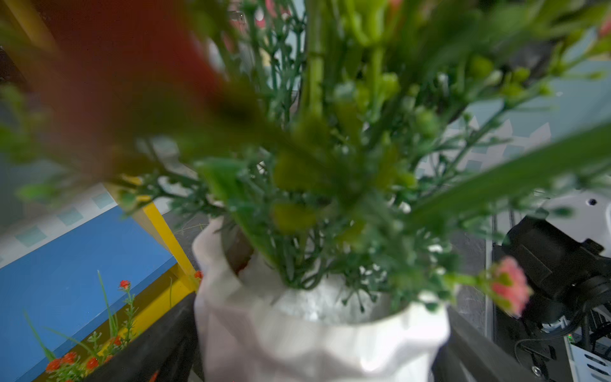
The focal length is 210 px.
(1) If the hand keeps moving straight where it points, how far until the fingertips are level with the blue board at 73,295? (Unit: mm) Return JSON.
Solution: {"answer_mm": 99}
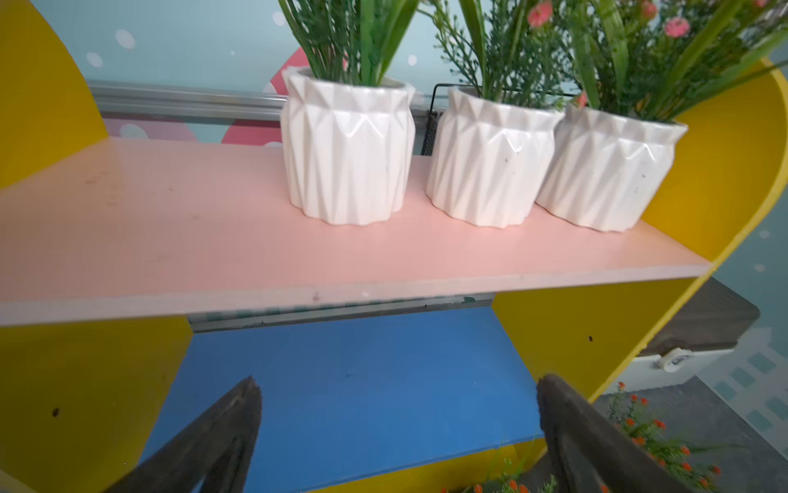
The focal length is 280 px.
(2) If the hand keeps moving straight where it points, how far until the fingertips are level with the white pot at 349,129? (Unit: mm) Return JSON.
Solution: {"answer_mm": 109}
